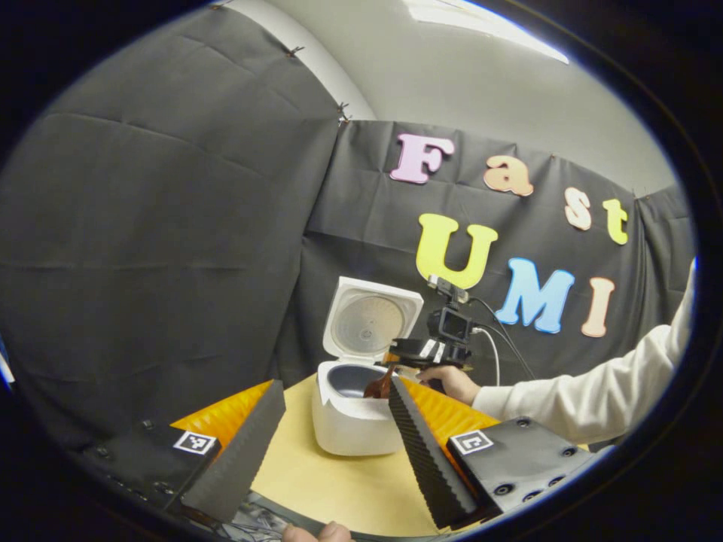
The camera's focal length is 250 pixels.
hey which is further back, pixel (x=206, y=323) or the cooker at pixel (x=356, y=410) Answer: Pixel (x=206, y=323).
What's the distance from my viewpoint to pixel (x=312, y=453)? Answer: 39.9 centimetres.
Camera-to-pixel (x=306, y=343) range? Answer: 110.4 centimetres.
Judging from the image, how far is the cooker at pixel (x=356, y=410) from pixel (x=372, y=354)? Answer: 31.1 centimetres.
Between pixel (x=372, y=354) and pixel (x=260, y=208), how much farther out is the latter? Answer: 15.2 centimetres.
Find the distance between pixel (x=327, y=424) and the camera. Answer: 39.7 centimetres.
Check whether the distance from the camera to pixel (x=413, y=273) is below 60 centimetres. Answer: No.
